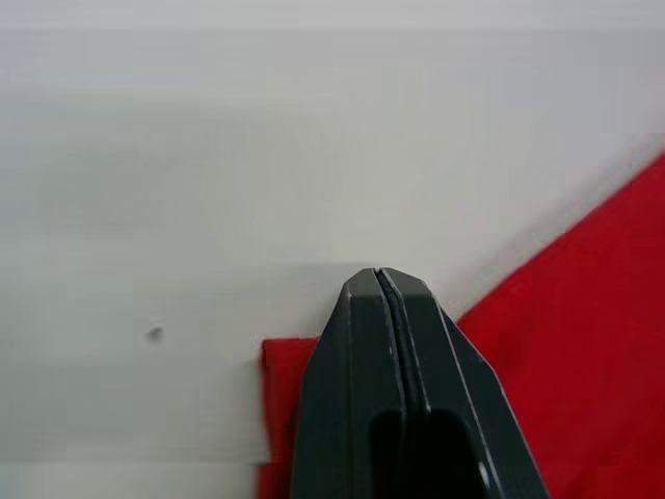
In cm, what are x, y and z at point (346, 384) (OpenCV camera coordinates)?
(0.2, 2.0, 5.9)

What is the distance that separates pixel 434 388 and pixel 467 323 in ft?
0.135

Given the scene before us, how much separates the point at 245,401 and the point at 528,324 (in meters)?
0.067

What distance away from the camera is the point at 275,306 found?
0.315ft

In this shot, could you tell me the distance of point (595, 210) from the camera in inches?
4.52

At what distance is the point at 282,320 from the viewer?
96mm

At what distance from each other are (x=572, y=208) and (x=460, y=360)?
7.7cm

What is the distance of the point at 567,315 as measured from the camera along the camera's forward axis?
9.7 cm

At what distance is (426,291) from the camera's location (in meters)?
0.075

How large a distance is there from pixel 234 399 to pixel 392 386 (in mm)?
45

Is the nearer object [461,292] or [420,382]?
[420,382]

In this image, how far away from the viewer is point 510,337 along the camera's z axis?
9.4cm

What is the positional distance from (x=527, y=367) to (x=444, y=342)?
4.0 centimetres

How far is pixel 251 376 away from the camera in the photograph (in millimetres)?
91

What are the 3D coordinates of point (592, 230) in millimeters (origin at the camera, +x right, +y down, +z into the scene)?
(71, -5, 110)

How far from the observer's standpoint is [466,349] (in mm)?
65

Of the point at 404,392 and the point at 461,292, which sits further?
the point at 461,292

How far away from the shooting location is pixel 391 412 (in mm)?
56

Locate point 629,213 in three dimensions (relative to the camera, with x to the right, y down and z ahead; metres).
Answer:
(0.083, -0.010, 0.113)
